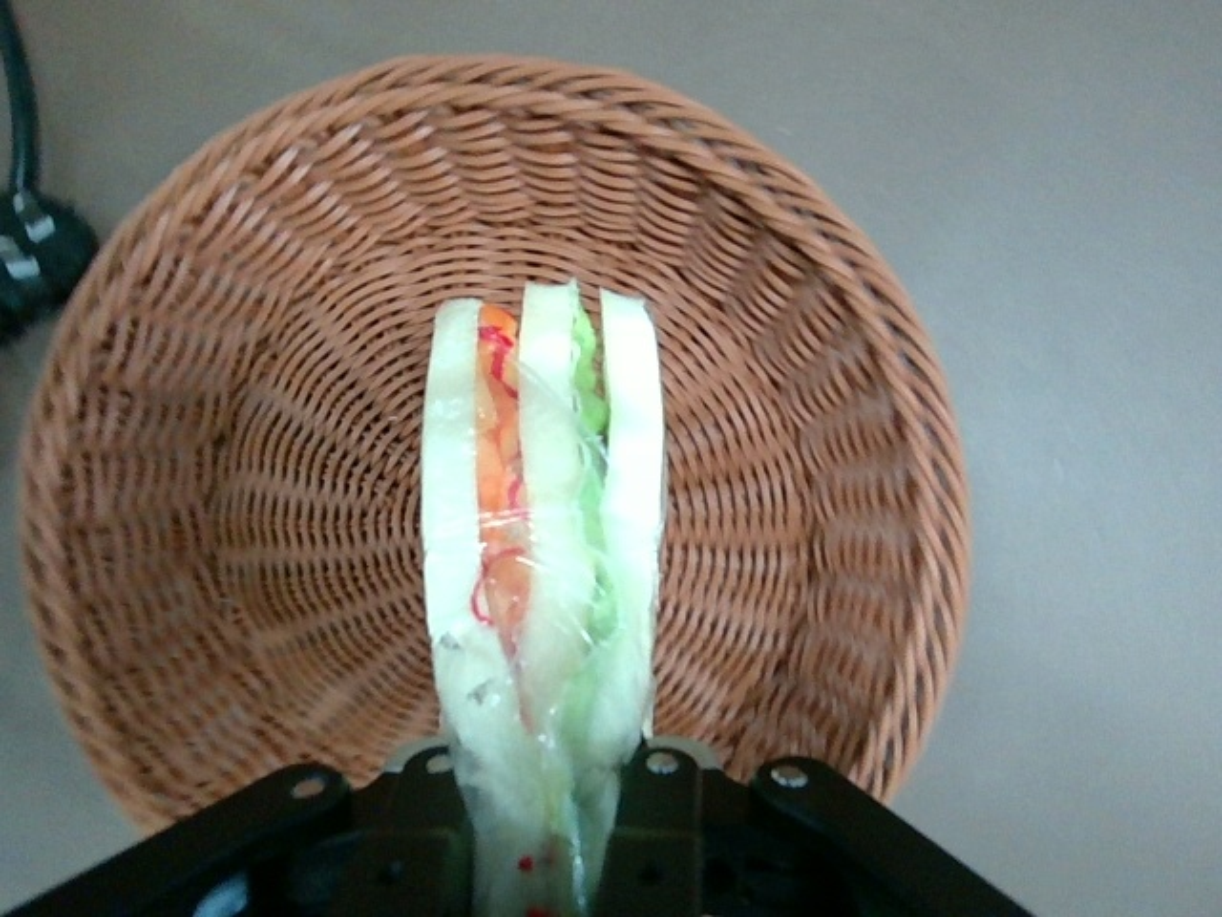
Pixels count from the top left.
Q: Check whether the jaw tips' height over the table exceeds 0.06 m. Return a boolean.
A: True
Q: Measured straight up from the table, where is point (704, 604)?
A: Around 0.018 m
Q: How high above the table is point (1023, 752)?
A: Around 0.000 m
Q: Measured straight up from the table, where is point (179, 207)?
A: Around 0.058 m
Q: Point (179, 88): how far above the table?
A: Around 0.000 m
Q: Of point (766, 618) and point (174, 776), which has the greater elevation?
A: Point (174, 776)
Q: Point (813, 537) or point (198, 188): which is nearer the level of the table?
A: Point (813, 537)
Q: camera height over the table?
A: Around 0.276 m
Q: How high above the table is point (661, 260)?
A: Around 0.017 m
